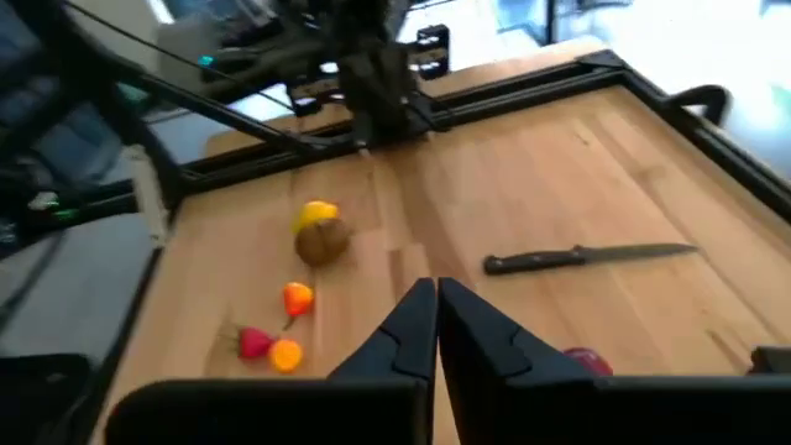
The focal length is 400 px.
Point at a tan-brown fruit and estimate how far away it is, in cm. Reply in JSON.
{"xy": [323, 236], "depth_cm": 46.8}
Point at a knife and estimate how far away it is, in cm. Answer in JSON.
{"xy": [583, 255], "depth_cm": 41.7}
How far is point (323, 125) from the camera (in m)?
0.685
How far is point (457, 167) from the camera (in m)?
0.566
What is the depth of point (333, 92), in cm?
42.7
